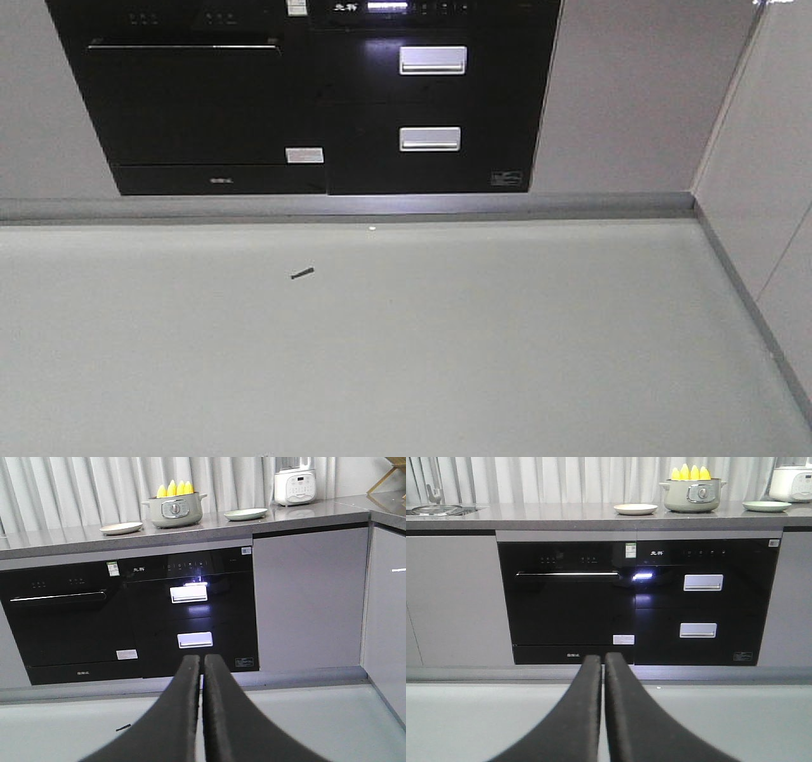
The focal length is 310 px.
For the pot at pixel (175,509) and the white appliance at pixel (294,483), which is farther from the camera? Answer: the white appliance
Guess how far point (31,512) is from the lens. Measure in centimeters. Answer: 196 centimetres
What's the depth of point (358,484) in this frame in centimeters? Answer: 177 centimetres
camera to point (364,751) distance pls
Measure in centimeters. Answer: 115 centimetres
